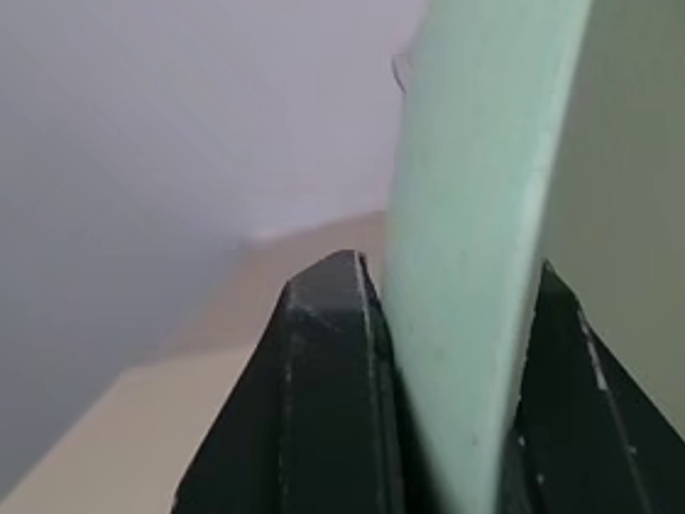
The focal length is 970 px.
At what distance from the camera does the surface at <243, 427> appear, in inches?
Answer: I'd say 2.6 inches.
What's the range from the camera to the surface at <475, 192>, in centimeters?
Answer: It's roughly 6.6 centimeters from the lens.
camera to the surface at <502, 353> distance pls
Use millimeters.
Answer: 63 millimeters, roughly.
